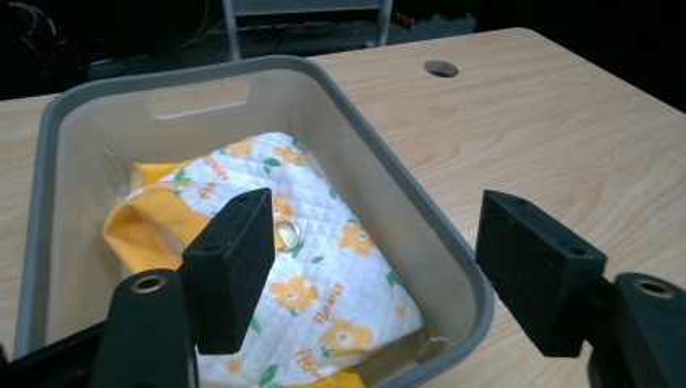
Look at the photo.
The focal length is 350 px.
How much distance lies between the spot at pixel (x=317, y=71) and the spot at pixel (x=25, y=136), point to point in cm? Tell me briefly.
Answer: 28 cm
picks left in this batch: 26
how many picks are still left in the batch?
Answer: 26 picks
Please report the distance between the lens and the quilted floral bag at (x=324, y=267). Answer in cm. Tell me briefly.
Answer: About 23 cm.
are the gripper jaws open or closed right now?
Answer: open
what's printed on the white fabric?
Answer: orange flowers, green leaves and lettering
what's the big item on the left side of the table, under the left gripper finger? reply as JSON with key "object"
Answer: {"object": "plastic bin"}
